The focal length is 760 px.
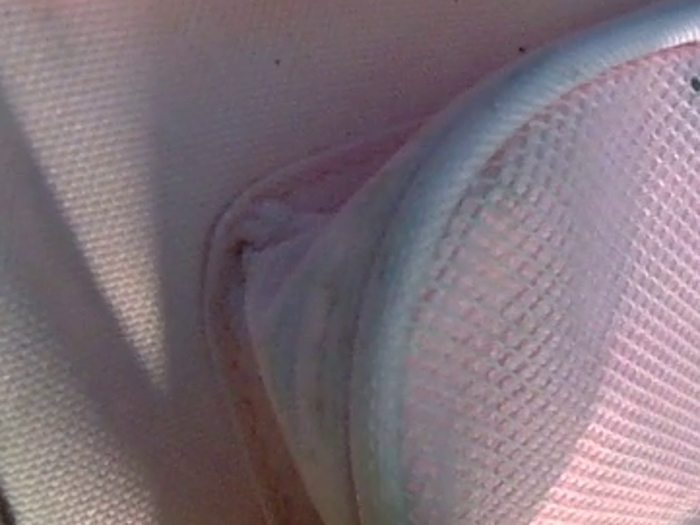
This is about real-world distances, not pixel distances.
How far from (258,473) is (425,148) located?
43 millimetres

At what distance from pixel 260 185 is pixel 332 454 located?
0.032 m

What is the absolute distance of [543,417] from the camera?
0.284 feet

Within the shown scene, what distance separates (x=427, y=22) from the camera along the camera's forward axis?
0.328 feet

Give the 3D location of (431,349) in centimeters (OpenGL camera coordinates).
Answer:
(0.8, -0.9, -7.4)

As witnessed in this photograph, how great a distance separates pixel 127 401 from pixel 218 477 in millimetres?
15

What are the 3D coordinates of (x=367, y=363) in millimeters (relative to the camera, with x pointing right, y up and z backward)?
(2, -10, -71)

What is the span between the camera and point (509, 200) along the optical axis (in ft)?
0.254

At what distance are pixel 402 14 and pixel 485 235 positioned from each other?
0.037m

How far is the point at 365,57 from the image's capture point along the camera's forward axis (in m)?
0.095

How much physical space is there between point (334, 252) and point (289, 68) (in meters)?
0.026

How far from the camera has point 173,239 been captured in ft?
0.272

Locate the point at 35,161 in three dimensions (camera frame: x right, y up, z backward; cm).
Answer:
(-3.0, 1.0, -7.5)

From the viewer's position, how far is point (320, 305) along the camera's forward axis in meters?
0.075

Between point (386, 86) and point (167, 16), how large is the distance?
0.095ft

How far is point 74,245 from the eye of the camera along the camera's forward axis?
0.257 feet

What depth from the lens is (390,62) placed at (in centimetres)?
9.8

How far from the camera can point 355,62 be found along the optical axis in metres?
0.095
